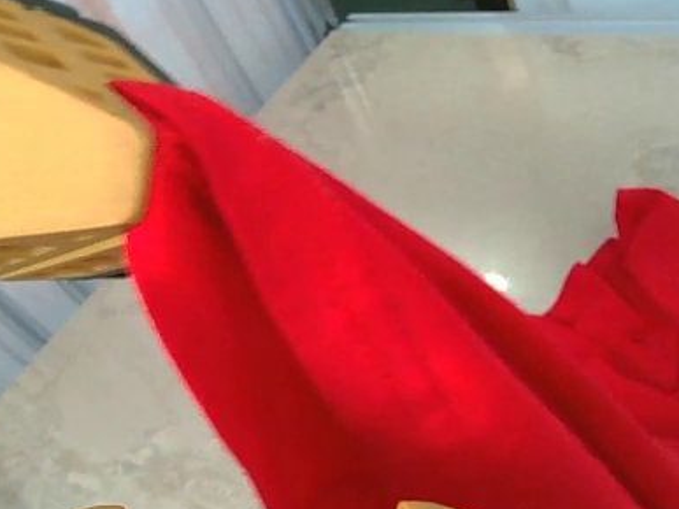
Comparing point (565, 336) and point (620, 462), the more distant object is point (565, 336).
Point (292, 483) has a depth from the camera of 12 centimeters.
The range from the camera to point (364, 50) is 84 centimeters.
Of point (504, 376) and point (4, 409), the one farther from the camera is point (4, 409).
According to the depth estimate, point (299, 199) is 11 centimeters from the camera.
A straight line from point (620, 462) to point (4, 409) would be 67 centimeters long.
